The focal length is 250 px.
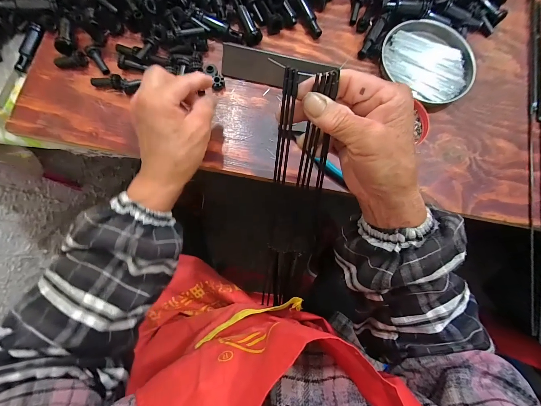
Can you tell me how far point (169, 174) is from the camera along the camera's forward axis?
9.38 inches

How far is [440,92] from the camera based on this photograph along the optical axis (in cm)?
36.0

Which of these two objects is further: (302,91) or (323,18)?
(323,18)

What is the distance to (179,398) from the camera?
0.580 ft

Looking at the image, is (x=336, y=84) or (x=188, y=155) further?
(x=188, y=155)

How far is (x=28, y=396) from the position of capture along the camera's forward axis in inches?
6.75

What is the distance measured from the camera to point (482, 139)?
14.12 inches

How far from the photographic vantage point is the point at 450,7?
383mm

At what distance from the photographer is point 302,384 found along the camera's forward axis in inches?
7.71

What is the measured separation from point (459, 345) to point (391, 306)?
0.06 m

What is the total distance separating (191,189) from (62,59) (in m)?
0.56

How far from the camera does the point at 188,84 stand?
248 millimetres

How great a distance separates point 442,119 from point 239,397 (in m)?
0.41

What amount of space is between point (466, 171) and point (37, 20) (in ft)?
2.01

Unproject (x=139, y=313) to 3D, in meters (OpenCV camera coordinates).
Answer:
(-0.133, 0.111, 0.249)

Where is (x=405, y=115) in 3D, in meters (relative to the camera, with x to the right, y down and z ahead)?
(0.100, -0.065, 0.184)

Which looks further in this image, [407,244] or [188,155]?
[188,155]

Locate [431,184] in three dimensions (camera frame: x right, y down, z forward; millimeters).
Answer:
(219, -25, 337)

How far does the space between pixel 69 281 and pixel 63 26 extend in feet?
1.11

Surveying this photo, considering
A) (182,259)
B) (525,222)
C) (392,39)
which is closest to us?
(525,222)

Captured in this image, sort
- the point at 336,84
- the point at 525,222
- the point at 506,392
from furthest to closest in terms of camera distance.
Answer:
the point at 525,222 → the point at 506,392 → the point at 336,84

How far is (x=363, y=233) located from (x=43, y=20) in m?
0.49

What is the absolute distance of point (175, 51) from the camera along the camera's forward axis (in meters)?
0.33
